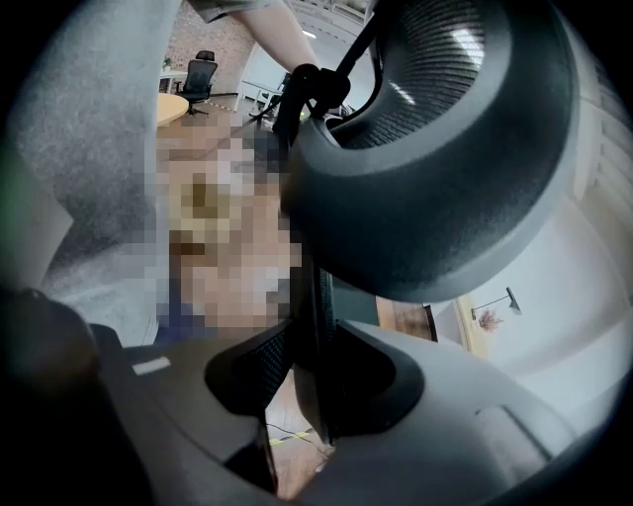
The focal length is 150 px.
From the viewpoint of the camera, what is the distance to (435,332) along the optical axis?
155.7 centimetres

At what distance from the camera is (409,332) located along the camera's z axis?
56.26 inches
